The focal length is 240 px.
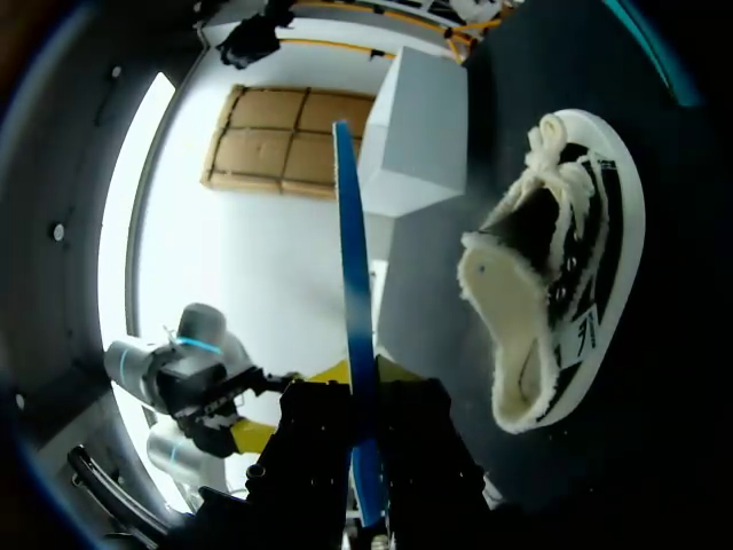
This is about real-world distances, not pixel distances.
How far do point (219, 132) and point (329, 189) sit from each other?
897 mm

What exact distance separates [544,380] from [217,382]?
0.288 metres

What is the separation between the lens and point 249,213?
4.604 ft

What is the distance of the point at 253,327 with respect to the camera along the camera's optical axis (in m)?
1.444

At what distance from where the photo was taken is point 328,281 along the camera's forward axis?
1.524 meters

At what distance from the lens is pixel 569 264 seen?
3.64 inches

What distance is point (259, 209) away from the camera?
1.415 metres

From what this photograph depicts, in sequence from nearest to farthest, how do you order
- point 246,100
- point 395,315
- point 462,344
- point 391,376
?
point 391,376, point 462,344, point 395,315, point 246,100

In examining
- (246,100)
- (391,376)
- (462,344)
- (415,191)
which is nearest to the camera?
(391,376)

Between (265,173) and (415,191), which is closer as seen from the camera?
(415,191)

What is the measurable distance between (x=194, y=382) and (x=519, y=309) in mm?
300

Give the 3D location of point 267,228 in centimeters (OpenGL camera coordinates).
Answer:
(-63.1, 27.1, -143.3)

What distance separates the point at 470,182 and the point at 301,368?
1.559 m

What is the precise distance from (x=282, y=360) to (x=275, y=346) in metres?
0.108

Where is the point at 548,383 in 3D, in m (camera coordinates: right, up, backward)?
(0.108, -0.067, -0.104)

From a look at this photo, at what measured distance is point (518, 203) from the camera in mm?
130

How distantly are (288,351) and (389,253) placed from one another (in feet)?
3.738

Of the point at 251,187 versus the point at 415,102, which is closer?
the point at 415,102

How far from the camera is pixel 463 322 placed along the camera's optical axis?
1.030 feet

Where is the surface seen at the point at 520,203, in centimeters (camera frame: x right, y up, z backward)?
(9.7, 4.3, -12.7)

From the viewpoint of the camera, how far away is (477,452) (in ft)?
0.683

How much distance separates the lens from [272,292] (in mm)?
1460

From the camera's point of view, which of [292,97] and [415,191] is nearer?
[415,191]
